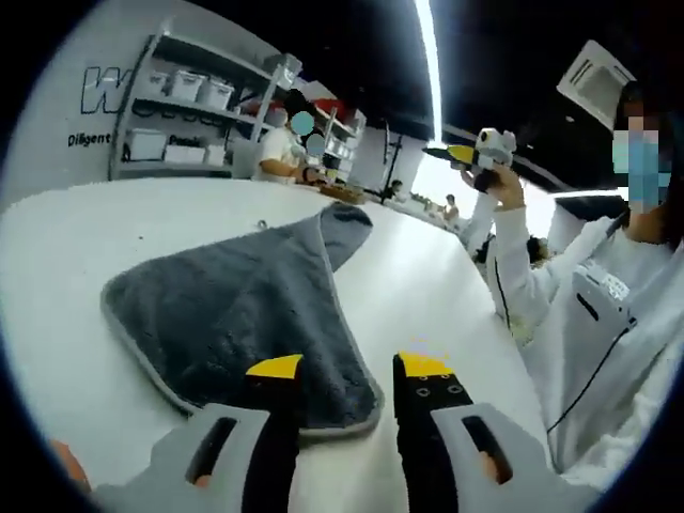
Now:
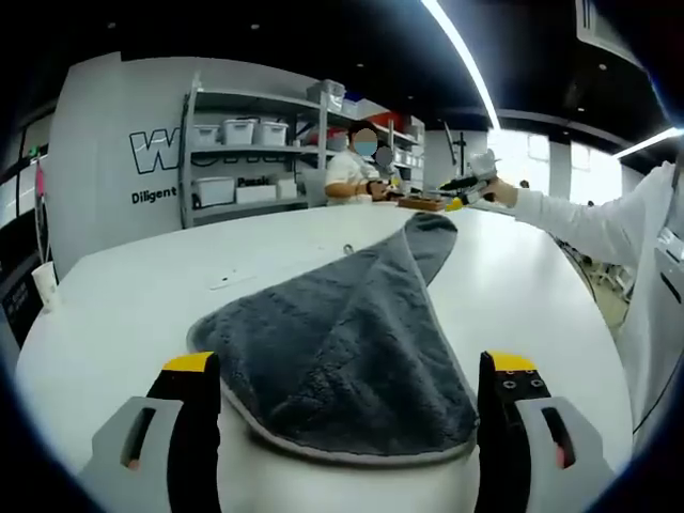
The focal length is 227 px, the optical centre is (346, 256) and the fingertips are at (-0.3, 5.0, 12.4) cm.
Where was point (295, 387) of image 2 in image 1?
[201, 352]
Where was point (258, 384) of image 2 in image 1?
[166, 346]
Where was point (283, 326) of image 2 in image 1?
[192, 291]
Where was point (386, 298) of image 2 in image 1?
[292, 277]
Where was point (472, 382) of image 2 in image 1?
[374, 371]
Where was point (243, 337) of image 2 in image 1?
[153, 298]
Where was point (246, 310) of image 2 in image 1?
[158, 271]
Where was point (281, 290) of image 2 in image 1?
[193, 255]
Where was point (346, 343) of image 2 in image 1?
[250, 314]
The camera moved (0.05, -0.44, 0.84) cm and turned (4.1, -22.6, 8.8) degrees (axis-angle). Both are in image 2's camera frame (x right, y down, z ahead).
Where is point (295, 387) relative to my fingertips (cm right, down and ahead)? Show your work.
Match in image 1: (201, 352)
Lens distortion: too large to triangulate
Estimated depth ~ 14.3 cm
Right of the camera ~ -3.7 cm
Down from the camera ~ 9.6 cm
Offset = (right, down, depth) - fingertips = (-3.7, 9.6, 14.3) - (-0.3, 5.0, 12.4) = (-3.4, 4.6, 1.9) cm
Between the fingers? no
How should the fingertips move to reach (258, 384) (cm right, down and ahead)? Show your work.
Match in image 1: (166, 346)
Lens distortion: too large to triangulate
Estimated depth ~ 14.2 cm
Right of the camera ~ -6.7 cm
Down from the camera ~ 9.6 cm
Offset = (right, down, depth) - fingertips = (-6.7, 9.6, 14.2) - (-0.3, 5.0, 12.4) = (-6.4, 4.6, 1.8) cm
Between the fingers? no
